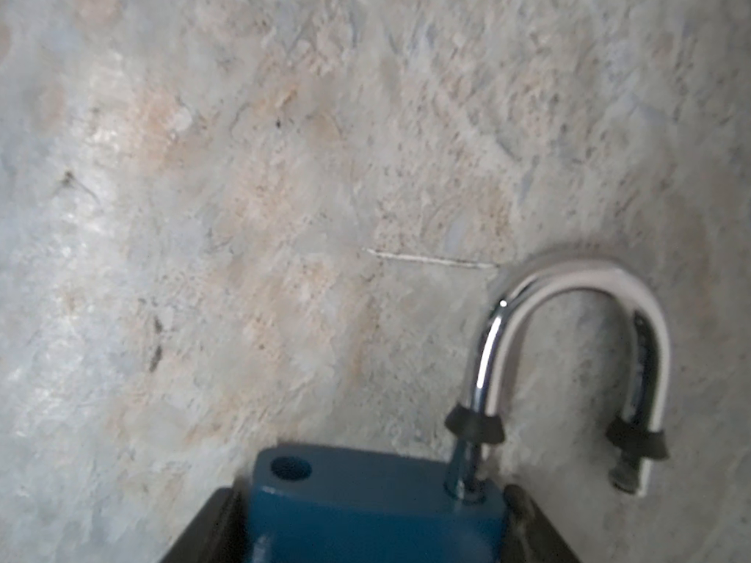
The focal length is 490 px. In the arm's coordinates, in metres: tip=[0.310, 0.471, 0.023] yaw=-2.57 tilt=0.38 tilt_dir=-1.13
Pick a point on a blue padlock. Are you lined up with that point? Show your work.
Blue padlock: pixel (369, 539)
Going straight down, the gripper lands at: (351, 519)
Offset right in the picture ~ 0.002 m
Offset up in the picture ~ 0.005 m, ignoring height (the point only appears below the landing spot because of the viewpoint)
Picture right, in the arm's axes = (cos(yaw), sin(yaw)) = (cos(-2.57), sin(-2.57)) = (-0.841, -0.541)
Picture up, in the arm's axes = (-sin(yaw), cos(yaw)) = (0.541, -0.841)
Move = offset right * picture right + offset up * picture up = 0.002 * (-0.841, -0.541) + 0.005 * (0.541, -0.841) = (0.001, -0.005) m
New position = tip + move = (0.310, 0.471) + (0.001, -0.005) = (0.311, 0.466) m
Length of the move = sqrt(0.001**2 + (-0.005)**2) = 0.005 m
Lined up (within 0.02 m)? 0.005 < 0.02, so yes
